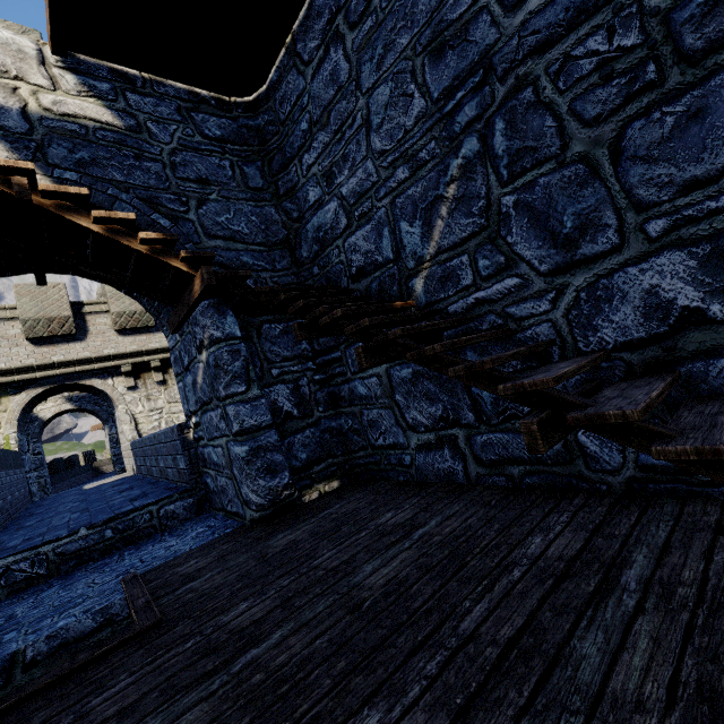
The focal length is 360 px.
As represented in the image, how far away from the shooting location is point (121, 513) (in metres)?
5.12

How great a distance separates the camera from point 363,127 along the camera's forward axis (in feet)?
13.3

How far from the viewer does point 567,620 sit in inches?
66.8

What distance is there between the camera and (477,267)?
10.8 ft

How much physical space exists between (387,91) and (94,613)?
5.80 m

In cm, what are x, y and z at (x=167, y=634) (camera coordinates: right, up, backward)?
(-136, -191, -254)

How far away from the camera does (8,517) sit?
7918mm

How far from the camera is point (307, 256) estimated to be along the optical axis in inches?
207

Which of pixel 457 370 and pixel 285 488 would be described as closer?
pixel 457 370

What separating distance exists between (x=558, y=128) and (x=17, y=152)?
5.11m

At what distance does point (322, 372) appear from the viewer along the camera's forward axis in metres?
5.27

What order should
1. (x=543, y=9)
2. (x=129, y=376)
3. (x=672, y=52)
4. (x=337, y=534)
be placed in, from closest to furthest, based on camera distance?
1. (x=672, y=52)
2. (x=543, y=9)
3. (x=337, y=534)
4. (x=129, y=376)

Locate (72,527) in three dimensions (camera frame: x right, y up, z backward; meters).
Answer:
(-4.17, -2.39, -5.22)

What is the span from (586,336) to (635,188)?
3.33 feet

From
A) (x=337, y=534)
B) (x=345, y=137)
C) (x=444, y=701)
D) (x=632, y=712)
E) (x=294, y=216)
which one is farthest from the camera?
(x=294, y=216)

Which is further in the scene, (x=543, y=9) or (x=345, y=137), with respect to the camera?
(x=345, y=137)

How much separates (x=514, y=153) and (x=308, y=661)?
3707 millimetres

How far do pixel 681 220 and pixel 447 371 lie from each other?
1698 mm

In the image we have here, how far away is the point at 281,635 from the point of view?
7.14 feet

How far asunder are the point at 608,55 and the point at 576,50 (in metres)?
0.23

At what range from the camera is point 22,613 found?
12.2 ft

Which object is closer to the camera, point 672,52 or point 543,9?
point 672,52

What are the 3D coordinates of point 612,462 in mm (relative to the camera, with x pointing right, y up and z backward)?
(1904, -761, -2750)
